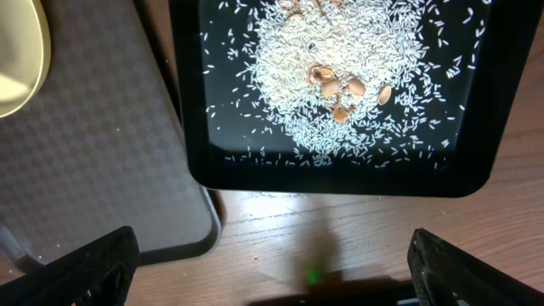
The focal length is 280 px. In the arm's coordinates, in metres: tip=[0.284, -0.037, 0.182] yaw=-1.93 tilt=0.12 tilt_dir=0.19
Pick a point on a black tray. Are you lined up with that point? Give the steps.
Black tray: at (482, 92)
Where the gripper would land: (282, 125)
Gap right in the image ≈ 0.177 m
Gap up in the image ≈ 0.037 m
Image right, in the arm's axes = (cos(yaw), sin(yaw)) = (cos(-1.93), sin(-1.93)) = (-0.352, -0.936)
Image up, in the arm's axes = (-sin(yaw), cos(yaw)) = (0.936, -0.352)
Move = gap right · image right + gap up · image up = 0.177 · (-0.352, -0.936) + 0.037 · (0.936, -0.352) = (-0.028, -0.179) m
Target = tip + move = (0.284, -0.037) + (-0.028, -0.179) = (0.256, -0.216) m
Length of the move = √((-0.028)² + (-0.179)²) = 0.181 m
Lined up (within 0.02 m)? 0.181 ≥ 0.02, so no
